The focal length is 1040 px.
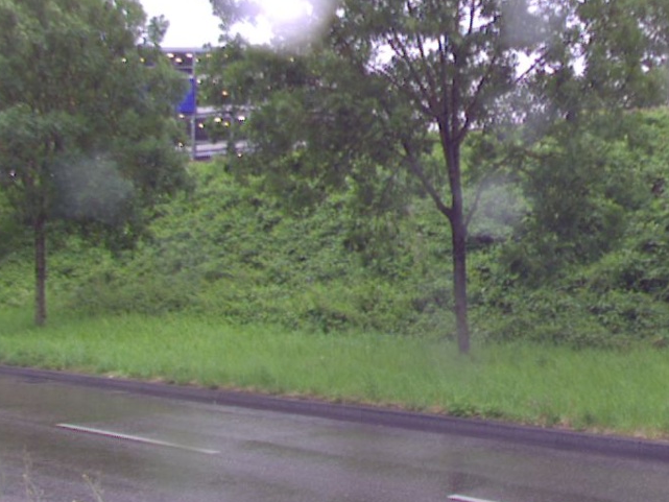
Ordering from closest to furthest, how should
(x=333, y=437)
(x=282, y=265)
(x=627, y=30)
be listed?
(x=333, y=437) < (x=627, y=30) < (x=282, y=265)

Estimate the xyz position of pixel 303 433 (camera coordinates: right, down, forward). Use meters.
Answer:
(-0.39, 2.42, 14.36)

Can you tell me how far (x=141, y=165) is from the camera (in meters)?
27.9

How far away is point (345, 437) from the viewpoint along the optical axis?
1356 cm

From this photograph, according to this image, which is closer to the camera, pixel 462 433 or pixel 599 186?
pixel 462 433

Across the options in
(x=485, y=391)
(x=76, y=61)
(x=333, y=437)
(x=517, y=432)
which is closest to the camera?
(x=517, y=432)

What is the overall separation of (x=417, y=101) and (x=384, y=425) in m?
4.92

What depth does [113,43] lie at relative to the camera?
27.4 m

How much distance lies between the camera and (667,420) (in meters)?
10.4

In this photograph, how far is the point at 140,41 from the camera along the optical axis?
27830 millimetres

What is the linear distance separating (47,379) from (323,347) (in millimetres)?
5059

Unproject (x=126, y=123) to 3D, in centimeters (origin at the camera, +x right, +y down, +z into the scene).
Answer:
(-499, -302, 2618)

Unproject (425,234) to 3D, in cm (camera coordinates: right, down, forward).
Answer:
(240, -41, 2691)

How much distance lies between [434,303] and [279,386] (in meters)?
8.89

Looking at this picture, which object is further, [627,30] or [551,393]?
[627,30]

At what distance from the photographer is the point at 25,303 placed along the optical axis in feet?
112

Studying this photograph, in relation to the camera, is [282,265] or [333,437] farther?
[282,265]

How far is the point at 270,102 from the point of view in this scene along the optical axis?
17.0m

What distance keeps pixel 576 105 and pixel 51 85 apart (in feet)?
68.5

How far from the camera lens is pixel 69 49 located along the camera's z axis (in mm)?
25968

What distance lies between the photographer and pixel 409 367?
16377mm

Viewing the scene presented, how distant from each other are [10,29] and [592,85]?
15.6 meters

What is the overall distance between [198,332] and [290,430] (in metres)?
9.86
